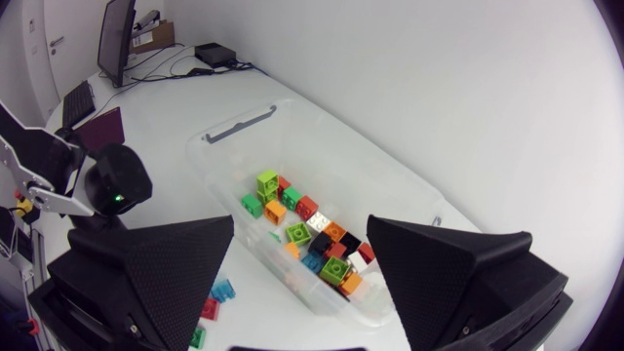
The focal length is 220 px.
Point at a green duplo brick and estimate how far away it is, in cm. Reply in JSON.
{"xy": [252, 205], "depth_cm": 35.5}
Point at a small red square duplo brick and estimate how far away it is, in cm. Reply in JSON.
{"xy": [306, 209], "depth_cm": 37.2}
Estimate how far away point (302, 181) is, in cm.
38.2
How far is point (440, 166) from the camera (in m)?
0.48
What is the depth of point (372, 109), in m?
0.56
